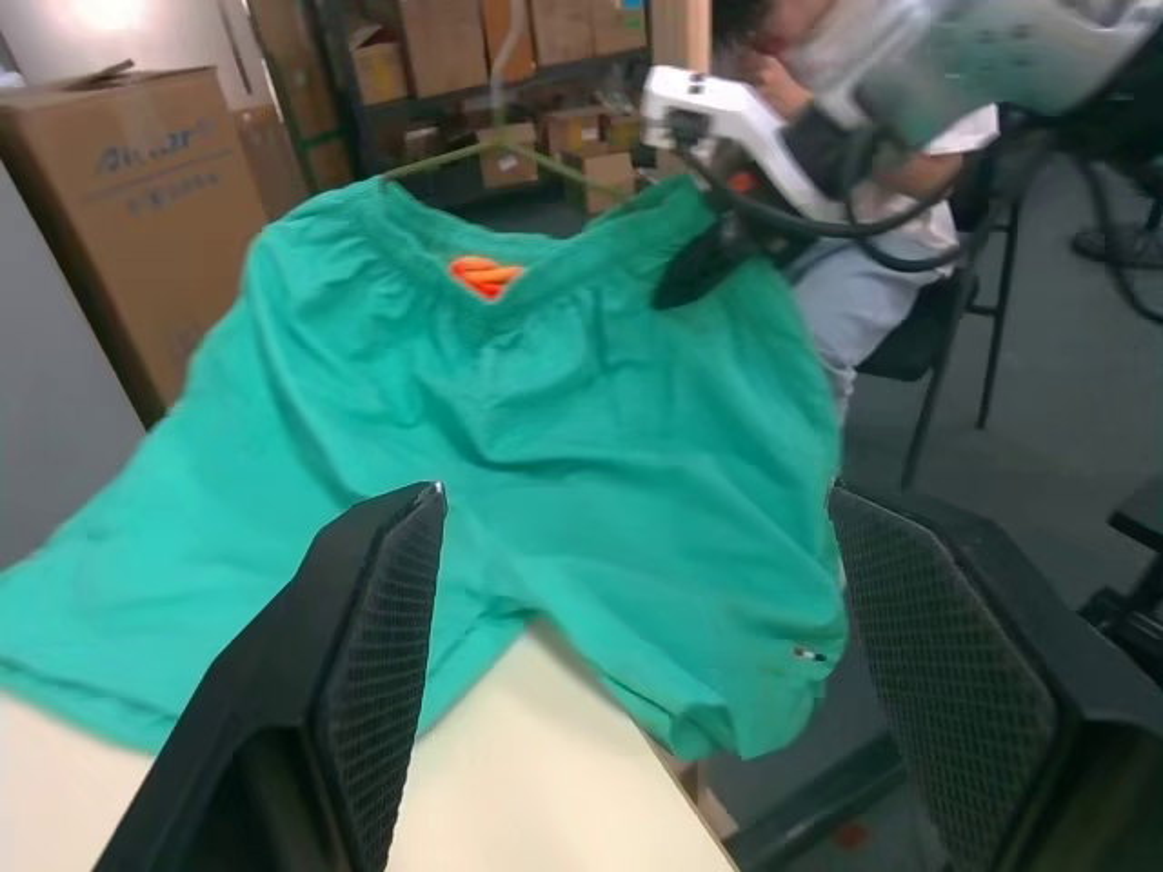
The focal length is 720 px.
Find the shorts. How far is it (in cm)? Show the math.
Location: (544, 418)
Endpoints: (124, 468), (836, 468)
Span in the image = 836 - 124 = 712 px
Real span ≈ 40.0 cm
Depth = focal length × real span / span in the image = 720 × 40.0 / 712 = 40.4 cm
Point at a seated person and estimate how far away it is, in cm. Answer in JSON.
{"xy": [840, 298], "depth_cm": 102.7}
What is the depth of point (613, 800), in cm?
25.1
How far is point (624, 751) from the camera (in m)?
0.264
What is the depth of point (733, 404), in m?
0.365
